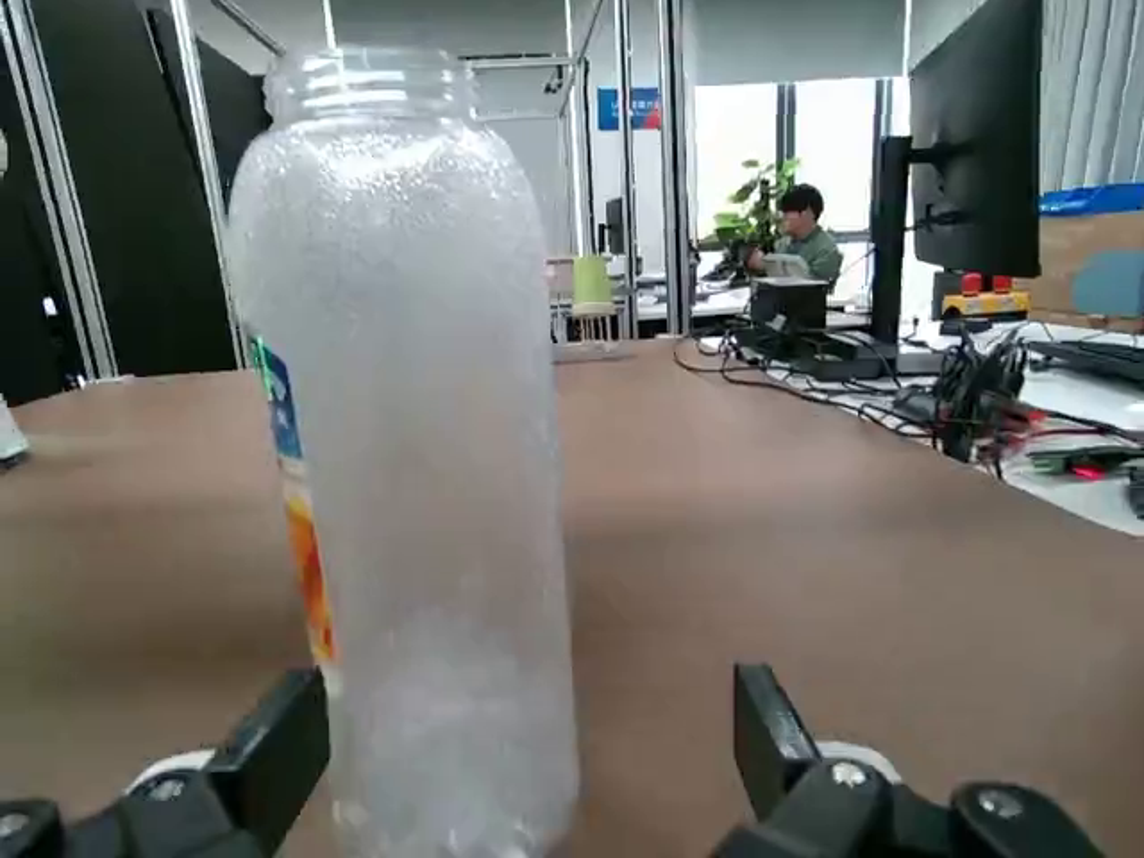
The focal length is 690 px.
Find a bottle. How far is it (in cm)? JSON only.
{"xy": [386, 249], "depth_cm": 16.1}
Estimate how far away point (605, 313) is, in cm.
118.6
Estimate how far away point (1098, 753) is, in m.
0.255
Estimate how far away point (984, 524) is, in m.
0.454
